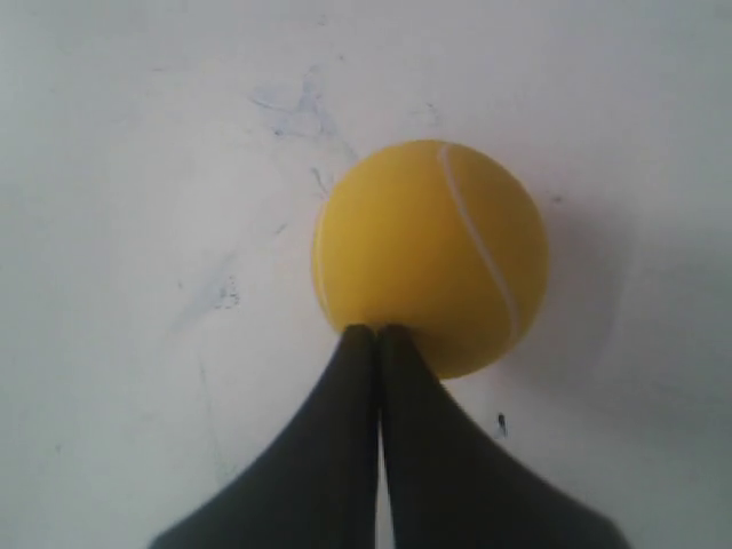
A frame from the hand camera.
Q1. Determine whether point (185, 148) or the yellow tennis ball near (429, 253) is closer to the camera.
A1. The yellow tennis ball near (429, 253)

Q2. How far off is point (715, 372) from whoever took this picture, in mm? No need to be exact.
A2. 146 mm

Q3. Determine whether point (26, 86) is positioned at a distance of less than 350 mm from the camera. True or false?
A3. True

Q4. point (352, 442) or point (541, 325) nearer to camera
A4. Point (352, 442)

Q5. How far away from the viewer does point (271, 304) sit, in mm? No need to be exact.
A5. 178 mm

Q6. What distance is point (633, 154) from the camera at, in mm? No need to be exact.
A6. 157 mm

